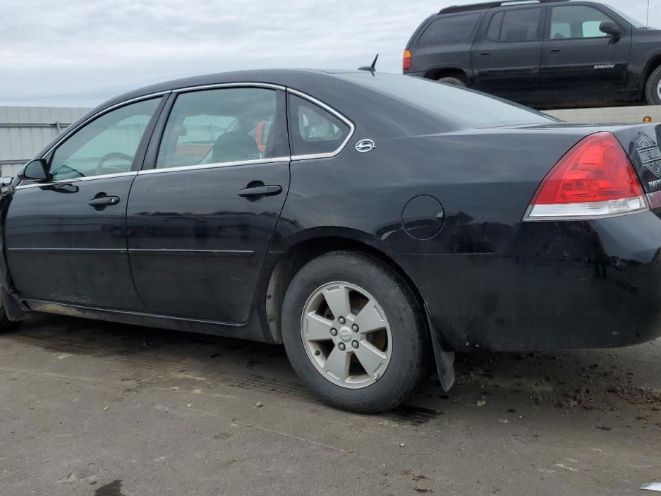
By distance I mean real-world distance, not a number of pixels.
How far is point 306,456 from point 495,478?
752 millimetres

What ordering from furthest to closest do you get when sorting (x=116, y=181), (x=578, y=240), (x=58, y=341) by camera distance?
1. (x=58, y=341)
2. (x=116, y=181)
3. (x=578, y=240)

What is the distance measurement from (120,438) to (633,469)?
2108mm

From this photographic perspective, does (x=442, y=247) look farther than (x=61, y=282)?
No

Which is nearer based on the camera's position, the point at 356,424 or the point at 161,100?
the point at 356,424

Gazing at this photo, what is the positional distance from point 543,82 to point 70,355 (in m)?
7.75

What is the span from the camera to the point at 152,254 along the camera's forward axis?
4.08m

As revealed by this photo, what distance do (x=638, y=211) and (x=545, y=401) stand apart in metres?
1.10

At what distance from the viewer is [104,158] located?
4.49m

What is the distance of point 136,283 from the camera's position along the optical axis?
4.21 meters

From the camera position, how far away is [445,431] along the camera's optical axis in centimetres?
335

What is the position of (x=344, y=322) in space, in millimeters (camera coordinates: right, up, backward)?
(62, -333, -3485)

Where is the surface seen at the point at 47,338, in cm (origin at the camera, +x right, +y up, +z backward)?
(-191, -61, -525)

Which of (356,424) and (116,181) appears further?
(116,181)

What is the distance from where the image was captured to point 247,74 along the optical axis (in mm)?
4009

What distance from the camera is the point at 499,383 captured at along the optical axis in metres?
3.94

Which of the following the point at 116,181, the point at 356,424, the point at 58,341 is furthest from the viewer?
the point at 58,341

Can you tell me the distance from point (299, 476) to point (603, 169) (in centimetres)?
164

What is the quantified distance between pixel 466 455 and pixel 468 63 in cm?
855

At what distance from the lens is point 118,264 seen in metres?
4.27

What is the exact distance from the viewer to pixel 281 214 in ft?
11.8

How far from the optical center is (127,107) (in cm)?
450

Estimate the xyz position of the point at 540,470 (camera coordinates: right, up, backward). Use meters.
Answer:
(0.79, -0.84, -2.94)
